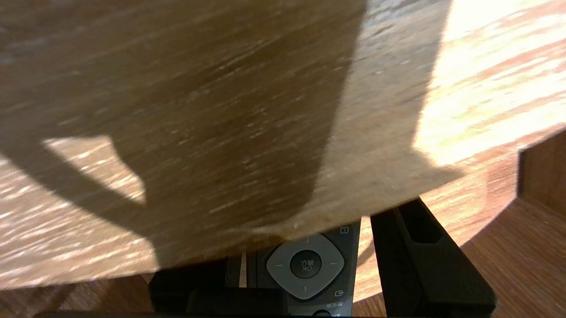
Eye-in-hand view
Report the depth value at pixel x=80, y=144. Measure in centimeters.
5 centimeters
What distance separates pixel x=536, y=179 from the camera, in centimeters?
16 centimeters
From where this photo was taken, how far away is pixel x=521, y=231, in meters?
0.17 meters
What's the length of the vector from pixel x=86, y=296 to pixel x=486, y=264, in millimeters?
226 millimeters
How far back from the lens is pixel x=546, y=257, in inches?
6 inches
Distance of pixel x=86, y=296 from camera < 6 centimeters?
no
